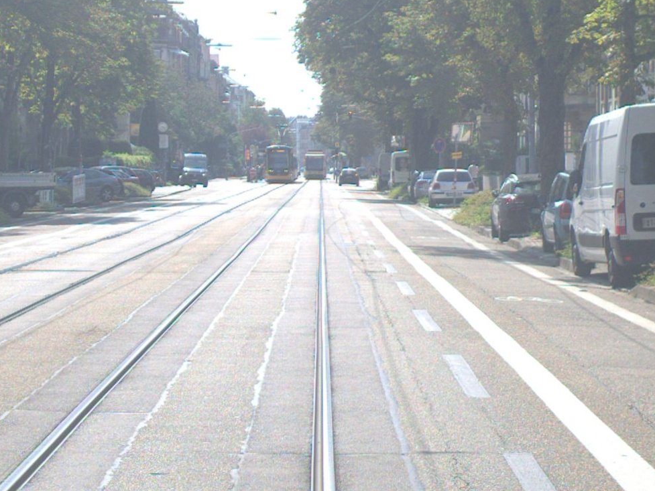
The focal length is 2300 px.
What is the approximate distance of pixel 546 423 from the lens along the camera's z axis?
13.5 metres

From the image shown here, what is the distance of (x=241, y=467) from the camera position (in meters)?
11.4

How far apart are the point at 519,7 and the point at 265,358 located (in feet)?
116

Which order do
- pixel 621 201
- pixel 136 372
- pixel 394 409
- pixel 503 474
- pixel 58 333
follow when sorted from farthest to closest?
1. pixel 621 201
2. pixel 58 333
3. pixel 136 372
4. pixel 394 409
5. pixel 503 474

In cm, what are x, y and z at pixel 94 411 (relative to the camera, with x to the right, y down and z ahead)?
(-142, 101, 1404)

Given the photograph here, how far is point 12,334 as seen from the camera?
20.3 m

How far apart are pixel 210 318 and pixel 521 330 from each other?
3.20 metres

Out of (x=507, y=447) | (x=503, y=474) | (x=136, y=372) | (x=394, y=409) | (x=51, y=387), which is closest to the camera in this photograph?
(x=503, y=474)

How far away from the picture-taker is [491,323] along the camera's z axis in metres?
22.3

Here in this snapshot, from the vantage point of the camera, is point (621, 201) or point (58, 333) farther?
point (621, 201)

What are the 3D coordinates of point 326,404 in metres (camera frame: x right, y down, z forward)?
(-0.01, 0.99, 14.44)

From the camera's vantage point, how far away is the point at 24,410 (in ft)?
45.5

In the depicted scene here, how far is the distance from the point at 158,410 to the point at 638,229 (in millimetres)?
17373

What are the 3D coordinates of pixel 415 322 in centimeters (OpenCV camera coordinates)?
(84, 73, 2196)

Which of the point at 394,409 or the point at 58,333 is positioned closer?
the point at 394,409

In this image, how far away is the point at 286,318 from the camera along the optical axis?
22.6 m

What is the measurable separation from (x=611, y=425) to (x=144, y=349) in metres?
5.68

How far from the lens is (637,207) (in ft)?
99.3

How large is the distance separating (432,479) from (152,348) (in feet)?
26.4

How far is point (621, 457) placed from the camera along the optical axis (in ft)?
39.7

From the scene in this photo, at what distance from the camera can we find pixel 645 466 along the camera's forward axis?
11751 mm

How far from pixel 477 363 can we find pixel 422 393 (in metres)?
2.28

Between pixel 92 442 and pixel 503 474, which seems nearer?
pixel 503 474
